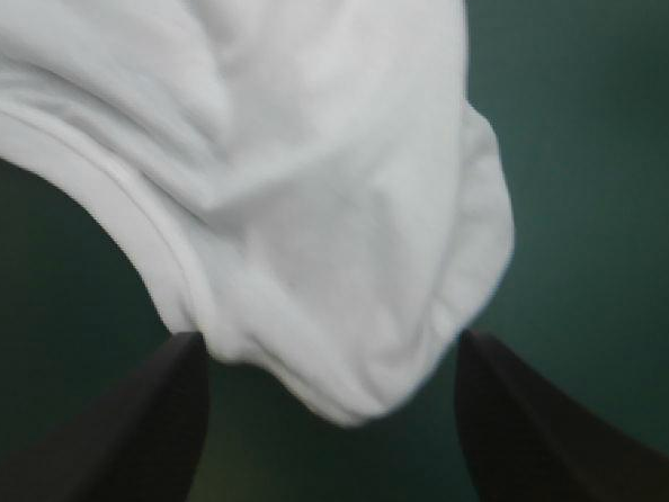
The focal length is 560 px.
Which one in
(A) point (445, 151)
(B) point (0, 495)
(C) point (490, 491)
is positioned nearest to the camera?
(B) point (0, 495)

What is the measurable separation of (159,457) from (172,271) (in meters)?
0.16

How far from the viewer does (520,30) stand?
0.808 ft

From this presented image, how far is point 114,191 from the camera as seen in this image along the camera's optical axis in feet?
0.81

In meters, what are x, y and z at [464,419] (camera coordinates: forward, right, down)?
(0.114, 0.026, 0.034)

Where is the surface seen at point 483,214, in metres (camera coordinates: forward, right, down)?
(0.245, 0.065, -0.016)

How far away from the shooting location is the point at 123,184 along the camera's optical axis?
0.812ft

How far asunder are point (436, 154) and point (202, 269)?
0.375 feet

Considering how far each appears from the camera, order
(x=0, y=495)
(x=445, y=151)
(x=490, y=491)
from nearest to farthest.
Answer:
(x=0, y=495), (x=490, y=491), (x=445, y=151)

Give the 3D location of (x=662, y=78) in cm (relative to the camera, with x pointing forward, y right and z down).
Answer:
(24.3, 14.3, -7.6)

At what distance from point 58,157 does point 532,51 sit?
21.8cm

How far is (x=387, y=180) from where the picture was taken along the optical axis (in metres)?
0.24

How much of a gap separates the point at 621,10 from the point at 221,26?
17.7 centimetres

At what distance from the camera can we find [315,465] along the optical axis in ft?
0.81

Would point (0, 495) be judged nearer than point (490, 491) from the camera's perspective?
Yes

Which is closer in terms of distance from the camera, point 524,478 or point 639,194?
point 524,478

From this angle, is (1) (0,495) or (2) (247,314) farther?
(2) (247,314)

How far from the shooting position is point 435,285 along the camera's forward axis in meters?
0.24

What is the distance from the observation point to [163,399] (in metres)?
0.09

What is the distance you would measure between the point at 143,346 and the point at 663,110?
0.25 meters

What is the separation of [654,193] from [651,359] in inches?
2.81

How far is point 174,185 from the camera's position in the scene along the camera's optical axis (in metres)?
0.24

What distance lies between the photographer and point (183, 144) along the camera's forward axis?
24.8cm
